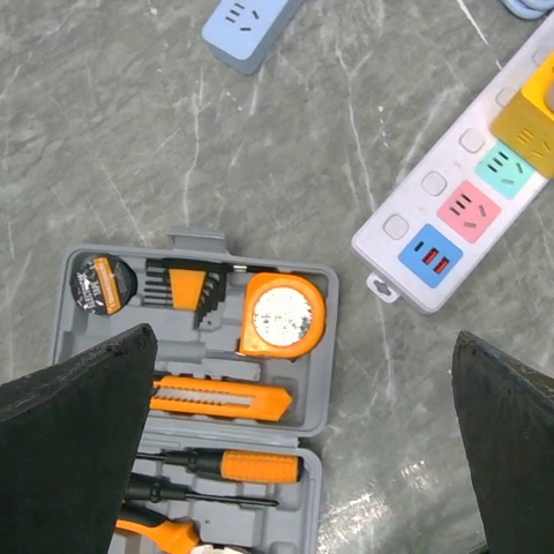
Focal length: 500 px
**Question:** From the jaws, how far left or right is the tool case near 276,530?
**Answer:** 1.1 inches to the left

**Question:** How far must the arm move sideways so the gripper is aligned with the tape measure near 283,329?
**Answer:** 0.9 inches to the left

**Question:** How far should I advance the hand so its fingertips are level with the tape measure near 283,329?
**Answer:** 4.4 inches

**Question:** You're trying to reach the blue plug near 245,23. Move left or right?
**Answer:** left

